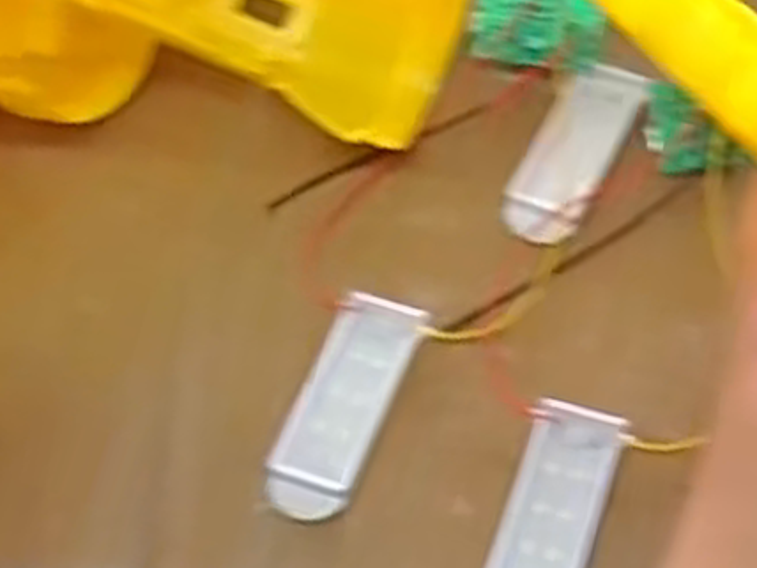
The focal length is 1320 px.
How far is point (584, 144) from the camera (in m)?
0.355
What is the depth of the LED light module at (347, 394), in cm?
32.2
